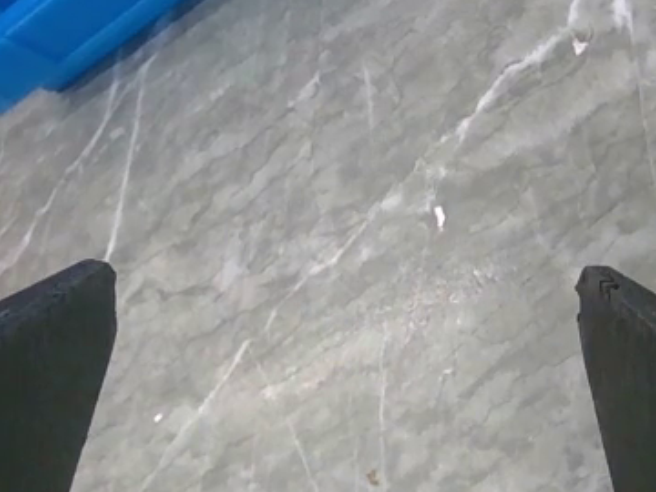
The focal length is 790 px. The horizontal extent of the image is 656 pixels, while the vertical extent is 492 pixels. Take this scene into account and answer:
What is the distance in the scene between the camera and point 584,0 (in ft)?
0.836

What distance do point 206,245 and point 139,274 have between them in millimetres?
36

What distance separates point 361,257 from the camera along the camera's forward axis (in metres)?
0.274

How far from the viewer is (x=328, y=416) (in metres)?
0.263

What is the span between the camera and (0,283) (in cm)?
38.0

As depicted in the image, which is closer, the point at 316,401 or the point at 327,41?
the point at 316,401

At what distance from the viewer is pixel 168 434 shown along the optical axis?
0.975ft

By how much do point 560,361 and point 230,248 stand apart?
0.447 feet

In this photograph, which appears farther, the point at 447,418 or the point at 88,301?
the point at 447,418

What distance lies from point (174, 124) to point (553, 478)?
217 millimetres

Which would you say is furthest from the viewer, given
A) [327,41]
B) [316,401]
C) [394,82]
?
[327,41]

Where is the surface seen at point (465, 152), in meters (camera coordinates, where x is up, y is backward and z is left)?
(0.032, -0.263, -0.046)

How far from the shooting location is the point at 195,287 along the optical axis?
0.312 meters

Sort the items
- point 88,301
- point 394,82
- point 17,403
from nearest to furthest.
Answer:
point 17,403
point 88,301
point 394,82

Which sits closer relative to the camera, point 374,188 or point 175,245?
point 374,188

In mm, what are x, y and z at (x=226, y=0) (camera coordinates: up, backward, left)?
(111, -353, 46)

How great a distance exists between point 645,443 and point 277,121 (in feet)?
0.743

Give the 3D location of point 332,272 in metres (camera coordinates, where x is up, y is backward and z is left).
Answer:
(-0.009, -0.279, -0.002)

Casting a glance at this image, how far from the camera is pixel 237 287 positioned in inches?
11.81

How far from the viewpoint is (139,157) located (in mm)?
353

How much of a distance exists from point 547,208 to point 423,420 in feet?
0.246

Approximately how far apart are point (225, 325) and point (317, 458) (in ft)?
0.211

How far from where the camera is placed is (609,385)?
12.9 centimetres
